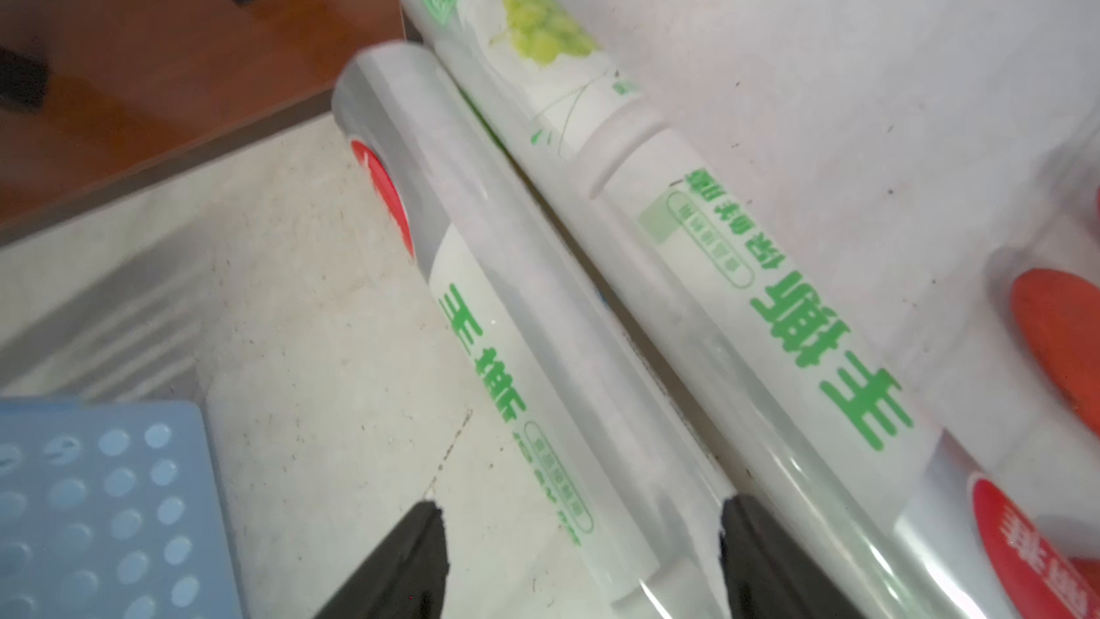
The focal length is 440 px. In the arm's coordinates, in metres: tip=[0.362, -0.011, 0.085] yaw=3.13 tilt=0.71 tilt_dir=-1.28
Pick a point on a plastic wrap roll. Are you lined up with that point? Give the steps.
Plastic wrap roll: at (633, 485)
Spot straight below the gripper: (604, 493)
Gap right in the picture ≈ 0.008 m
Gap up in the picture ≈ 0.002 m
Picture right, in the arm's axes = (cos(yaw), sin(yaw)) = (cos(3.13), sin(3.13)) = (-1.000, 0.012)
Picture up, in the arm's axes = (-sin(yaw), cos(yaw)) = (-0.012, -1.000)
Move = gap right × picture right + gap up × picture up = 0.008 × (-1.000, 0.012) + 0.002 × (-0.012, -1.000) = (-0.008, -0.002) m
Target = tip + move = (0.362, -0.011) + (-0.008, -0.002) = (0.354, -0.013) m
Distance to move = √((-0.008)² + (-0.002)²) = 0.008 m
Lined up (within 0.02 m)? 0.008 < 0.02, so yes
